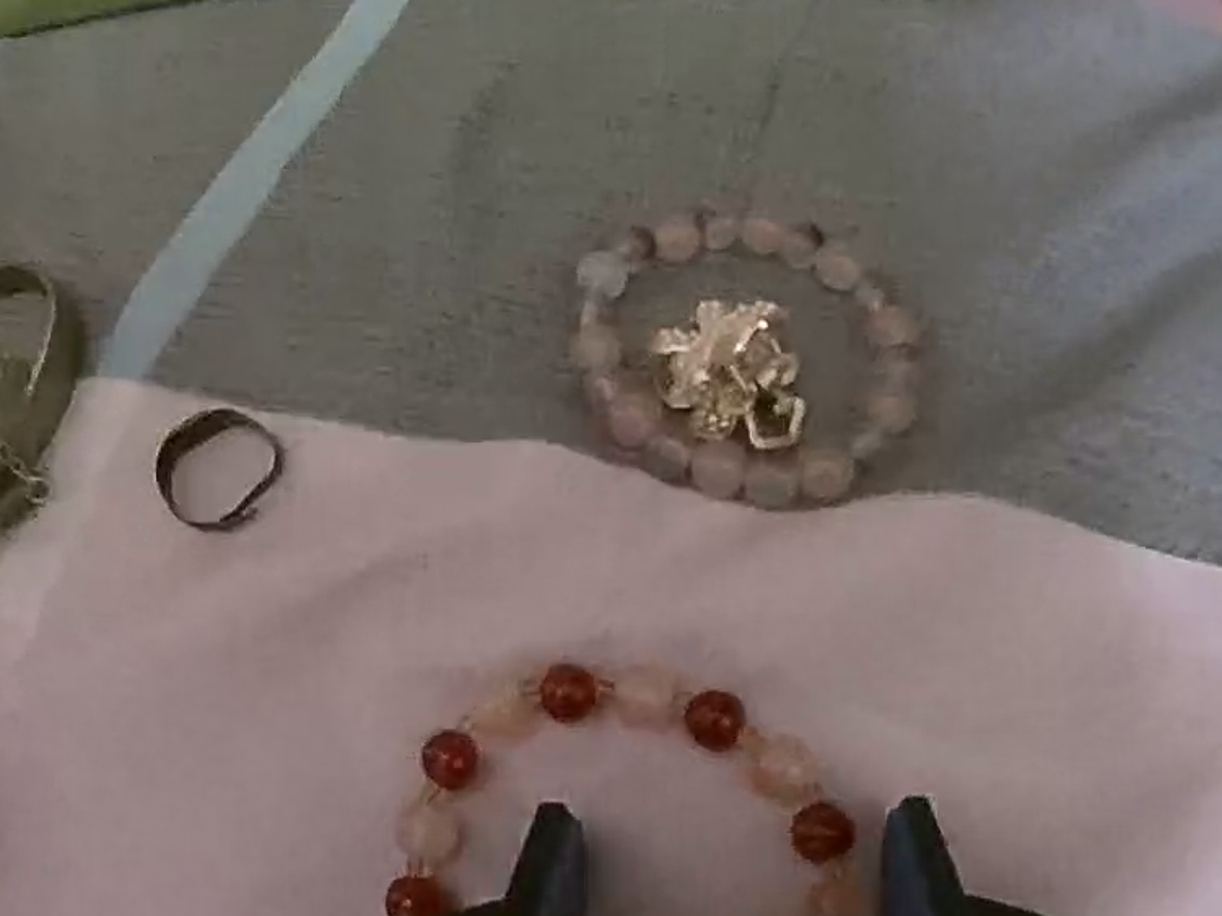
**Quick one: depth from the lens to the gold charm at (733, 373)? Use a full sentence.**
The gold charm at (733, 373) sits 6 inches from the camera.

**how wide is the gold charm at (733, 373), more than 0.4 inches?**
yes

